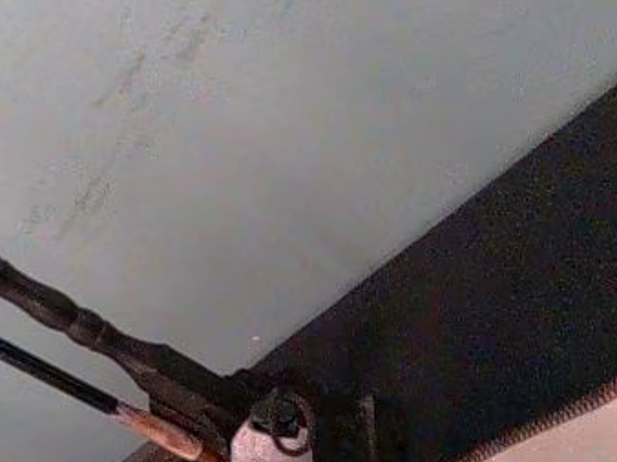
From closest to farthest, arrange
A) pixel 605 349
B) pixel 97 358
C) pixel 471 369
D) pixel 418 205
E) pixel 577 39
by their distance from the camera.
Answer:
pixel 605 349 → pixel 471 369 → pixel 577 39 → pixel 418 205 → pixel 97 358

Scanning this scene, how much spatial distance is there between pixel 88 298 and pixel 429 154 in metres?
0.23

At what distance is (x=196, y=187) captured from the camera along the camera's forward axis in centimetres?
40.6

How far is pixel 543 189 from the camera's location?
35.8cm

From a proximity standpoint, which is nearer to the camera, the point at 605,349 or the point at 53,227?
the point at 605,349

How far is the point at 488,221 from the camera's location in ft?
1.23

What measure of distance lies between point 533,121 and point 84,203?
0.25 meters

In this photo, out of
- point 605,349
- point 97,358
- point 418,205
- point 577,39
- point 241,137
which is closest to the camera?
point 605,349

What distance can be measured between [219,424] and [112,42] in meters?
0.20

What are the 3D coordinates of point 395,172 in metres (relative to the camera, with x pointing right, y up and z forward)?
(0.046, 0.031, 0.400)

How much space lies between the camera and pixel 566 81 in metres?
0.37

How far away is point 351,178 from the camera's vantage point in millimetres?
402

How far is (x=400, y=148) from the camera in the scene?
390 mm

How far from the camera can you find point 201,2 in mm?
341

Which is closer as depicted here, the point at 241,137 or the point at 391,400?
the point at 391,400

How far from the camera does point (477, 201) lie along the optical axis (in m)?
0.39

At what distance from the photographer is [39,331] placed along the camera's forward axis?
0.48 meters

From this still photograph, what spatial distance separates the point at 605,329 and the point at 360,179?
0.524 feet

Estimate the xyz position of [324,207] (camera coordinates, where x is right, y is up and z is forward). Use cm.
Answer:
(0.8, 1.3, 41.4)

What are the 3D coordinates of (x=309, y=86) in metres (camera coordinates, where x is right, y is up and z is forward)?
(-0.001, 0.071, 0.368)

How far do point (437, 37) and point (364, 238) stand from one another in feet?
0.41

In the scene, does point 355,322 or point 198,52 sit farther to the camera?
point 355,322

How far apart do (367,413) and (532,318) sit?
0.08 m
